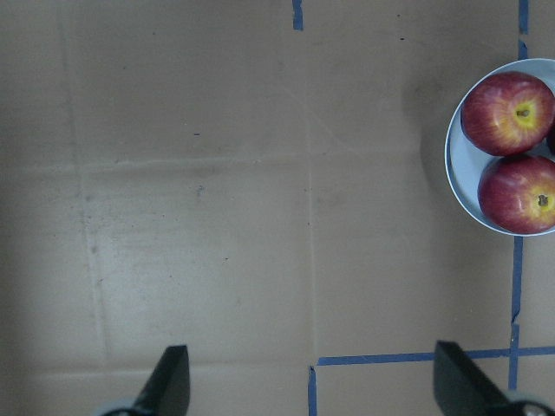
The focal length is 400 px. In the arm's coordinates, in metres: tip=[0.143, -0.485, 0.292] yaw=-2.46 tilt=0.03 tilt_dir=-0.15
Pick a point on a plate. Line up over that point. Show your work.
Plate: at (466, 160)
Spot straight below the gripper: (295, 241)
Gap right in the image: about 0.185 m
Gap up in the image: about 0.085 m
Image right, in the arm's axes = (cos(yaw), sin(yaw)) = (cos(-2.46), sin(-2.46)) = (-0.777, -0.630)
Image up, in the arm's axes = (-sin(yaw), cos(yaw)) = (0.630, -0.777)
Move = gap right * image right + gap up * image up = 0.185 * (-0.777, -0.630) + 0.085 * (0.630, -0.777) = (-0.090, -0.183) m
New position = tip + move = (0.143, -0.485) + (-0.090, -0.183) = (0.053, -0.668) m
Distance to move = sqrt((-0.090)^2 + (-0.183)^2) = 0.204 m
Lined up already (within 0.02 m)? 0.204 >= 0.02, so no
